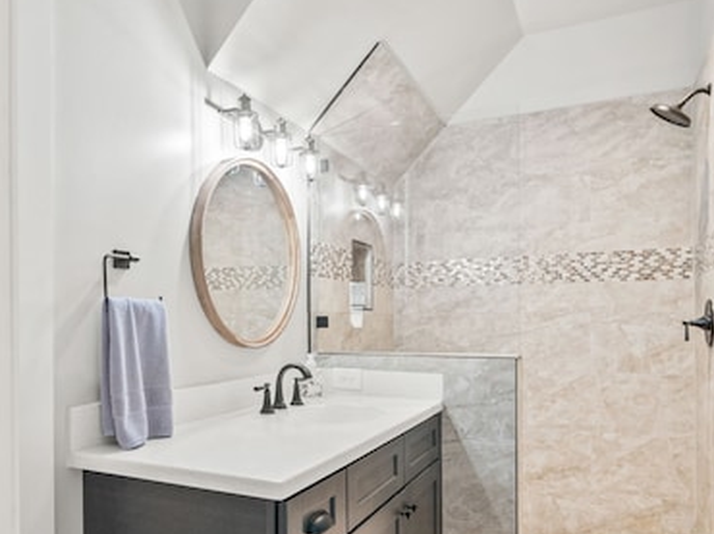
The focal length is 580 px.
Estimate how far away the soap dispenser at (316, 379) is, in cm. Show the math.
Endpoints: (310, 352), (312, 399)
Actual size ≈ 19.9 cm
Size in the image = √((312 - 310)² + (399 - 352)²) = 47 px
Distance from the camera = focal length × actual size / size in the image = 580 × 19.9 / 47 = 245.6 cm
